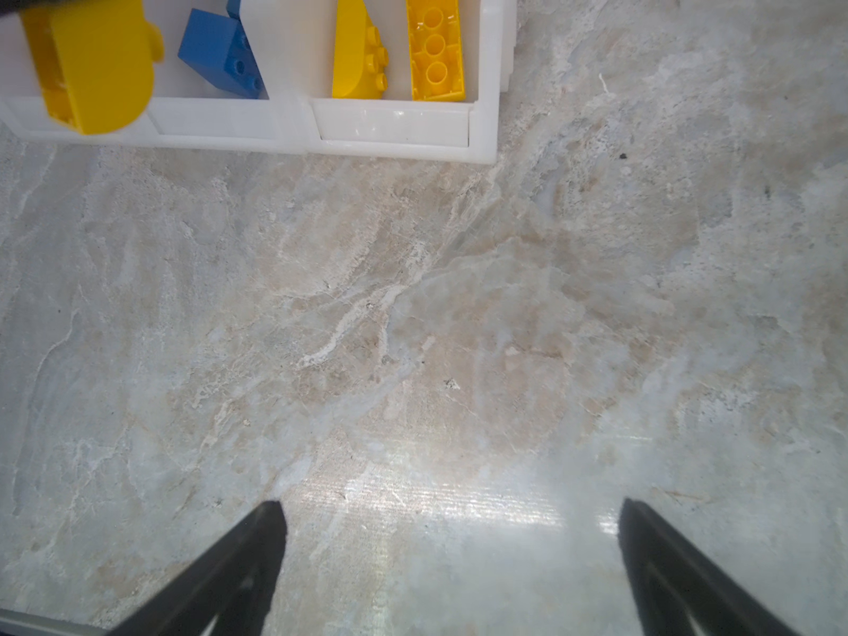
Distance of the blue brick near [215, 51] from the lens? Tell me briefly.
Somewhere near 231 mm.

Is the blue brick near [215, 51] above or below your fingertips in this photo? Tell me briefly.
The blue brick near [215, 51] appears above the fingertips in the photo.

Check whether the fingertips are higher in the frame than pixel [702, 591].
Yes.

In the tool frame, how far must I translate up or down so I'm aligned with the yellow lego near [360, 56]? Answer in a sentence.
Move the gripper 122 mm up.

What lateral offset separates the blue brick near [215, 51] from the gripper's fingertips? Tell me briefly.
For the blue brick near [215, 51]: 150 mm left.

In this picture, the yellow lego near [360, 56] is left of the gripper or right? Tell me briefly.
Should be left.

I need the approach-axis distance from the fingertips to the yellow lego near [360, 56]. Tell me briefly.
Estimated 193 mm.

